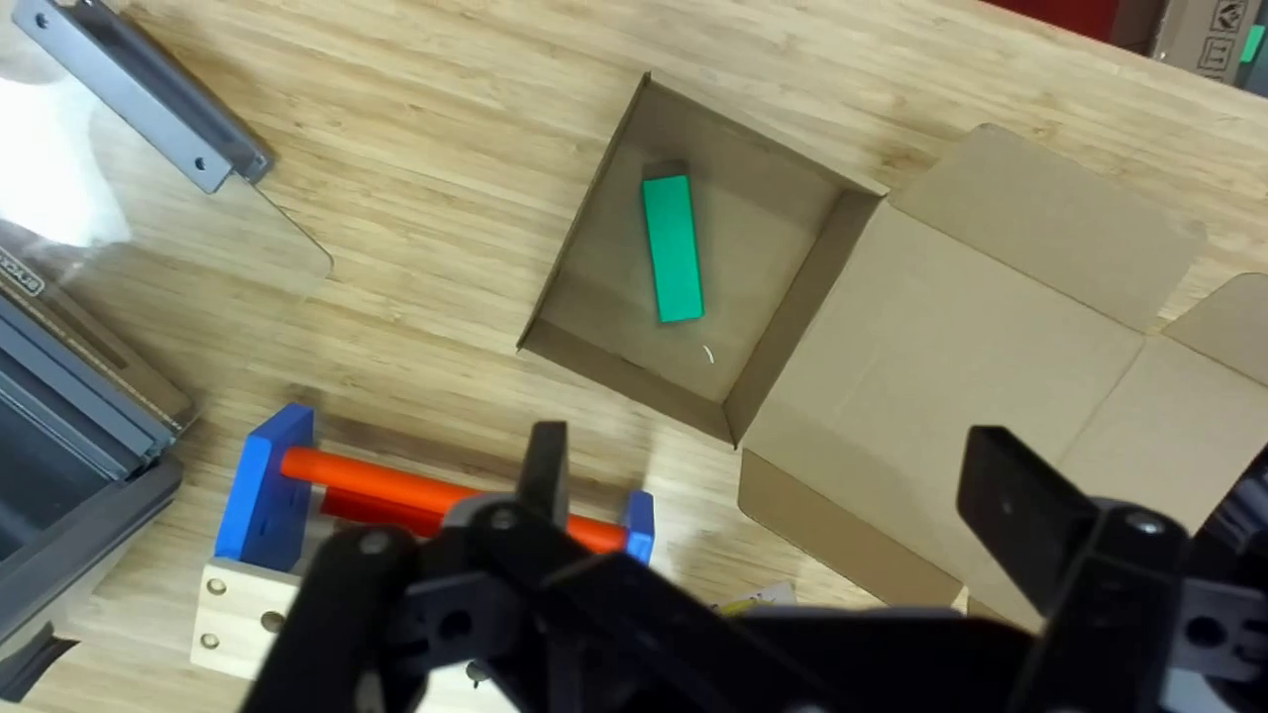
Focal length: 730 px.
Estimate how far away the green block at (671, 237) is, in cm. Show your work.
Physical span ≈ 9.0 cm
Endpoints: (664, 177), (682, 320)
Span in pixels = √((682 - 664)² + (320 - 177)²) = 144 px
Depth = focal length · physical span / span in pixels = 730 · 9.0 / 144 = 45.6 cm
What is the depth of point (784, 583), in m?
0.552
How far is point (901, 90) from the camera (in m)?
0.446
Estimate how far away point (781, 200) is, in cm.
46.4
